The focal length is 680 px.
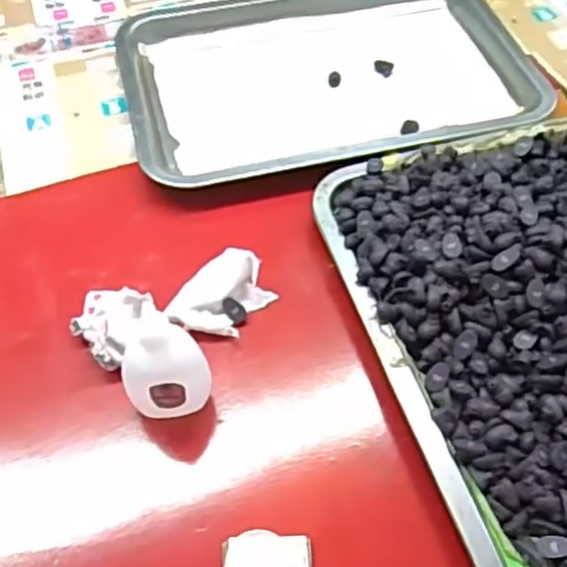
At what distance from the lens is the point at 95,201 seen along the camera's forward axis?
48.2 centimetres

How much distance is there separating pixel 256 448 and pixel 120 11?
18.01 inches

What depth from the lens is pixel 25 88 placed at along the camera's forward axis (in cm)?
55.8

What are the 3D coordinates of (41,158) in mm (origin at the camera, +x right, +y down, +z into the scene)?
(-182, -93, 507)

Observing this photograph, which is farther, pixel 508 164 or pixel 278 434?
pixel 278 434

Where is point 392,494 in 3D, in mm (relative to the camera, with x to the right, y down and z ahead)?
(58, 112, 360)

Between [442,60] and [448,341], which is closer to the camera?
[448,341]

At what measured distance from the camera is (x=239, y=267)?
1.372ft

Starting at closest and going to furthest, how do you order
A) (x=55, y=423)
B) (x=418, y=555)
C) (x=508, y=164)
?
1. (x=418, y=555)
2. (x=55, y=423)
3. (x=508, y=164)

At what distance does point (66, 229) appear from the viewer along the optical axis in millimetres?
466

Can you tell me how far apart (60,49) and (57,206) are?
0.617ft

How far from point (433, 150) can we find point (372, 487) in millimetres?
235

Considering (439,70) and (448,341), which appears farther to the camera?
(439,70)

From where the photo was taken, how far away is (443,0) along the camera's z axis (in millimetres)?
618

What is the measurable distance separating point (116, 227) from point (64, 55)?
0.209 metres

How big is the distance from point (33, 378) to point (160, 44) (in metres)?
0.317

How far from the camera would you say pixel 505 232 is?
1.339 feet

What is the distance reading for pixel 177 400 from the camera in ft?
1.181

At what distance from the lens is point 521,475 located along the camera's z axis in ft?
1.121

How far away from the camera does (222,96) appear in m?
0.552

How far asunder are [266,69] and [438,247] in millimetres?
252

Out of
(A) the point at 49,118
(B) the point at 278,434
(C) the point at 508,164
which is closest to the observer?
(C) the point at 508,164

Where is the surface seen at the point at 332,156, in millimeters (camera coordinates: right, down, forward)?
(34, -89, 483)
